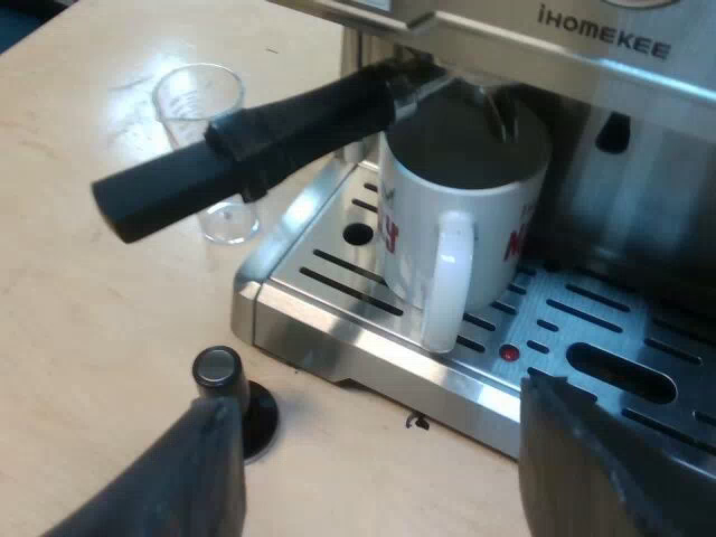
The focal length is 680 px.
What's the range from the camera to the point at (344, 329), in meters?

0.370 m

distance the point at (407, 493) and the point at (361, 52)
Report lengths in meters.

0.238 m

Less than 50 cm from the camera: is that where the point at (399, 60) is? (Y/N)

Y

